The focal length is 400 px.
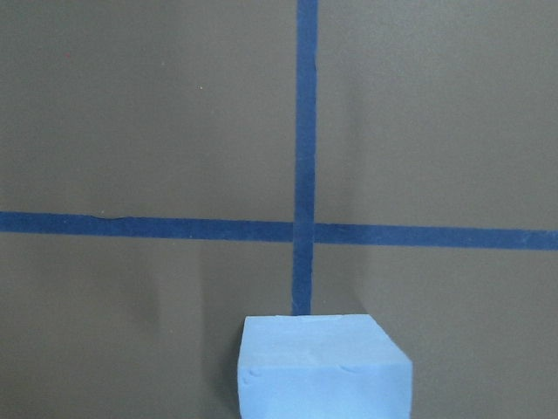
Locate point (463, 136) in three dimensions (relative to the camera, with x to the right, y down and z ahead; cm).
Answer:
(9.0, -3.6, 19.7)

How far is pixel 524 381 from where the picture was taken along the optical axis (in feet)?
0.660

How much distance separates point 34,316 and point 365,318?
161 mm

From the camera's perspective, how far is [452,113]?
196 mm

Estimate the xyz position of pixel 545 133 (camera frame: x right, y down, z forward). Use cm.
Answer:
(13.0, -3.8, 19.7)

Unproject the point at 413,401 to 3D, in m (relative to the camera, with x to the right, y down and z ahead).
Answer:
(0.067, 0.094, 0.201)

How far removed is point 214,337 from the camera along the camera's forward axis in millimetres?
198

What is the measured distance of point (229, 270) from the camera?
19.7cm

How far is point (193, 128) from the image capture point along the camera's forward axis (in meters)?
0.195

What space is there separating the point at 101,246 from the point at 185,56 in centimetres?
10.0

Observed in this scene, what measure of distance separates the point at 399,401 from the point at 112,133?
0.168 m

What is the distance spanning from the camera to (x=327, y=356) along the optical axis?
0.484 feet

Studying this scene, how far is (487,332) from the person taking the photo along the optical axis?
0.200 meters

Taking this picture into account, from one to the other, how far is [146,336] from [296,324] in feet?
0.244

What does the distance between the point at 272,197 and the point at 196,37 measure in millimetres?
85

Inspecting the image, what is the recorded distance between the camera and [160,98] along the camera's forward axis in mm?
194

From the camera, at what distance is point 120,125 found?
0.636ft

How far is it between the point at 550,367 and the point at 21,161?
27.9 centimetres
